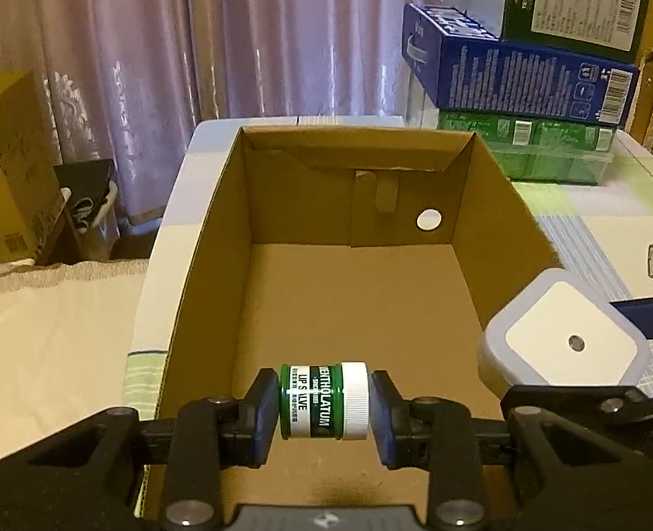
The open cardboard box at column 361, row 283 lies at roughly 42.8cm from the camera.
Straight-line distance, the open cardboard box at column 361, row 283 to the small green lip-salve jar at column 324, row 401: 29.7cm.
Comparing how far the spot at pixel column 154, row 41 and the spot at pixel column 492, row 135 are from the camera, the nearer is the spot at pixel column 492, row 135.
